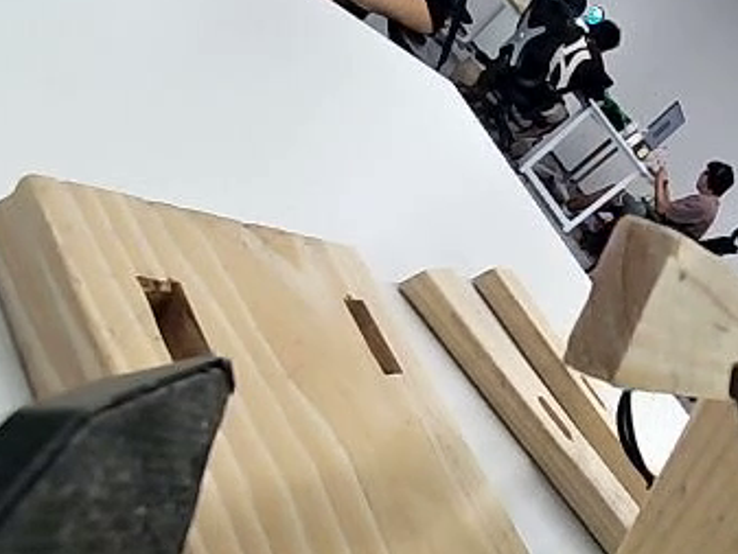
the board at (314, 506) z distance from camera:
18 cm.
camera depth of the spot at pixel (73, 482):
7 cm.
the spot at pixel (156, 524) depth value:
8 cm.
